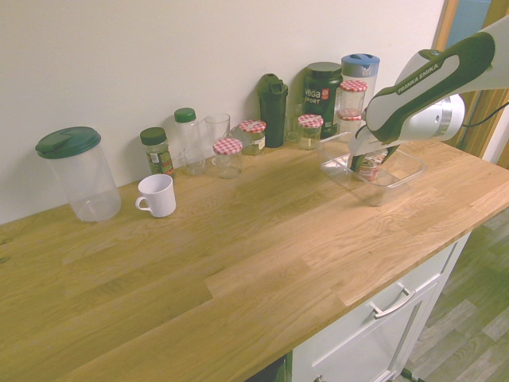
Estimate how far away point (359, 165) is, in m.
0.835
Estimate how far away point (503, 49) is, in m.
0.392
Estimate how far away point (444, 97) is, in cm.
47.1
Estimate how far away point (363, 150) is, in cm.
76.2
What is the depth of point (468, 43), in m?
0.418
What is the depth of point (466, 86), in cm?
43.9
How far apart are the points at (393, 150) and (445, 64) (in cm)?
40.4
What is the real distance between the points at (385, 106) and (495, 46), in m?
0.181
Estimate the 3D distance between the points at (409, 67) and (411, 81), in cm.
13.6
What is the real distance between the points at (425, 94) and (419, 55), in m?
0.166
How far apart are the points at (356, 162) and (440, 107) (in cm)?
28.9
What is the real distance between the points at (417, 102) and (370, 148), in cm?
26.9
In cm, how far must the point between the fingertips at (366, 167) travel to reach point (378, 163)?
3.8
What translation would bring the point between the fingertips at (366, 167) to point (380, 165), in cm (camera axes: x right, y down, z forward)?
3.9, -0.4, -0.2
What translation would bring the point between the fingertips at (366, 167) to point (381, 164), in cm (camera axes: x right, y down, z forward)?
4.0, -0.8, -0.7
